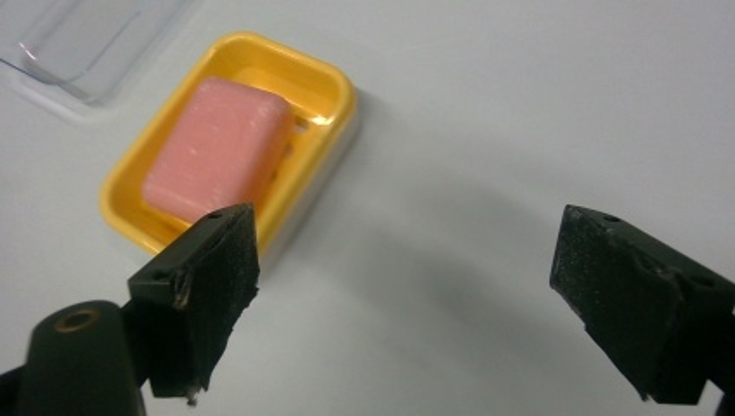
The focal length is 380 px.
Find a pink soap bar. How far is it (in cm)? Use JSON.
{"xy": [212, 169], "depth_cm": 18.2}
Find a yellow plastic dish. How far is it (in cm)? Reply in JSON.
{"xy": [247, 58], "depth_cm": 22.2}
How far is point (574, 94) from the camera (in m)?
0.22
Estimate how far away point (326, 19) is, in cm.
25.9
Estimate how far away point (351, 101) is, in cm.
19.6
